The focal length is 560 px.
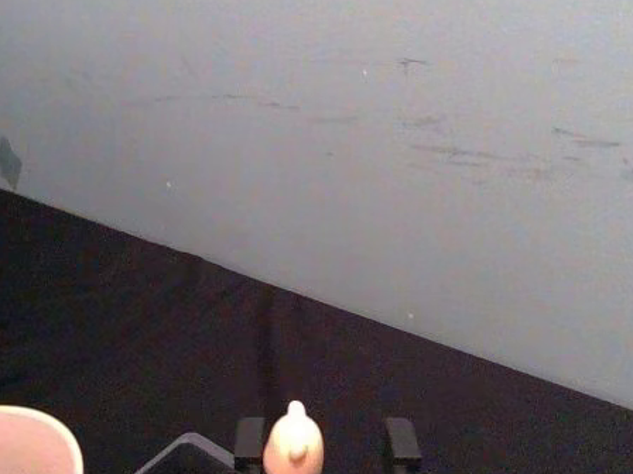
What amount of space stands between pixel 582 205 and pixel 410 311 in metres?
0.17

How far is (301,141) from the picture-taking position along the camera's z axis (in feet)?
1.56

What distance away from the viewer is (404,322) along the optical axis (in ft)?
1.59

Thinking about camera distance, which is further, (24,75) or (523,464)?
(24,75)

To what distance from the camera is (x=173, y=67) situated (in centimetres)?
52.9

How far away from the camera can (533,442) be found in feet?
1.17

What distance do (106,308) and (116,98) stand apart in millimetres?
232

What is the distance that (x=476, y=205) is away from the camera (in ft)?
1.34

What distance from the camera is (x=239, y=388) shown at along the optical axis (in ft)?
1.33

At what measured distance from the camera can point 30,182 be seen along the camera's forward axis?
2.516 ft

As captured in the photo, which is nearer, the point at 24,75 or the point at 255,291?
the point at 255,291

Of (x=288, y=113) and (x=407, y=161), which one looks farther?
(x=288, y=113)

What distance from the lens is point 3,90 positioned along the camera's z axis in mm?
717

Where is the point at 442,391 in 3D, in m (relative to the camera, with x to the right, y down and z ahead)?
(0.092, 0.113, 0.401)

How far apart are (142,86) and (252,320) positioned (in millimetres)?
268

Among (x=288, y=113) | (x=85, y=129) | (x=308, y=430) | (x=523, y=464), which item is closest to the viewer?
(x=308, y=430)

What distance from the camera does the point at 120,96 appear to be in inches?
23.17

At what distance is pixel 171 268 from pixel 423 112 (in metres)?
0.31

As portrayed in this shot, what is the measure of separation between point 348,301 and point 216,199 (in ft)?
0.56

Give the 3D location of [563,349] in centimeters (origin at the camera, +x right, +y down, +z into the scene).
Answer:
(18.2, 8.3, 41.1)

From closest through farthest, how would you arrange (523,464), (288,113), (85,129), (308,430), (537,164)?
(308,430)
(523,464)
(537,164)
(288,113)
(85,129)

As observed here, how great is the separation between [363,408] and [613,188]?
21.7 cm

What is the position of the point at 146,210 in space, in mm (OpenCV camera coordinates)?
(-197, -30, 639)
